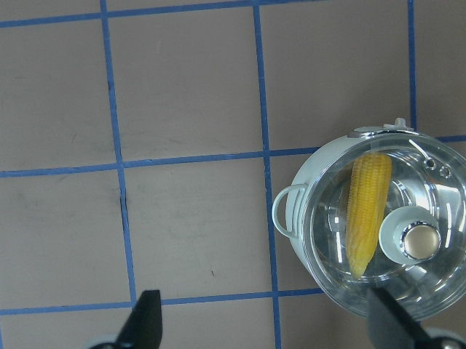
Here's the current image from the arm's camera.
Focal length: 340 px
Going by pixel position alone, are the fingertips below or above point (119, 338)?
above
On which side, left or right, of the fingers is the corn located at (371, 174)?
right
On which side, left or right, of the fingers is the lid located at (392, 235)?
right
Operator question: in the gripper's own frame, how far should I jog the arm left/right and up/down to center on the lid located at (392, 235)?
right 6.6 inches, then down 1.4 inches
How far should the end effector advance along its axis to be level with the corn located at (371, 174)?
12.0 inches
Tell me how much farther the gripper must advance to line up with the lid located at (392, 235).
8.8 inches
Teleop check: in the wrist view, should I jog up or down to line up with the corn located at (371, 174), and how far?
up 1.1 inches
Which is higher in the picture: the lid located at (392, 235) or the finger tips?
the lid located at (392, 235)
